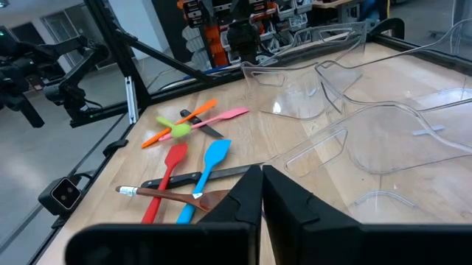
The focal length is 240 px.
If you read the image row by row starting at the bottom edge, which of the pink utensil located at <240, 110> or the brown wooden spoon located at <203, 201> comes up first?
The brown wooden spoon.

Suppose the brown wooden spoon located at <203, 201> were placed in the pink utensil located at <240, 110>'s spot. Would it appear larger in the camera image than it does now?
No.

Moving straight at a fixed speed, which of the pink utensil located at <240, 110> or the brown wooden spoon located at <203, 201> would take the camera fewer seconds to touch?
The brown wooden spoon.

If the items were listed from top to bottom as they appear in the image, would the pink utensil located at <240, 110> come after the red spatula located at <178, 151>?
No.

